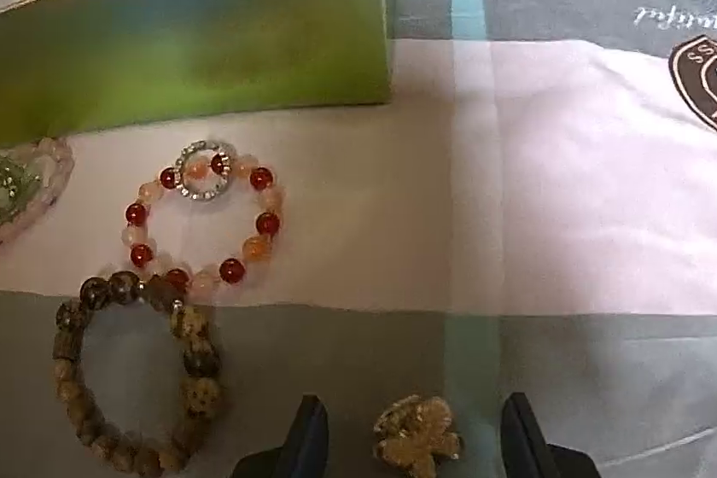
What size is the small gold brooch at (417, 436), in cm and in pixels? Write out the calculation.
Actual span ≈ 2.1 cm
Opposite edges: (391, 466), (447, 404)
Span in pixels = √((447 − 391)² + (466 − 404)²) = 84 px
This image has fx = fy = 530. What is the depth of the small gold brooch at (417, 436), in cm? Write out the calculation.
Distance = focal length × actual span ÷ span in pixels = 530 × 2.1 ÷ 84 = 13.2 cm
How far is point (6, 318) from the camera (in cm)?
14.9
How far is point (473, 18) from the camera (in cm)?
22.3
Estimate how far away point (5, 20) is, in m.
0.13
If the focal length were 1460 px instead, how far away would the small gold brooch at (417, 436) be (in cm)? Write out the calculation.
Distance = focal length × actual span ÷ span in pixels = 1460 × 2.1 ÷ 84 = 36.5 cm
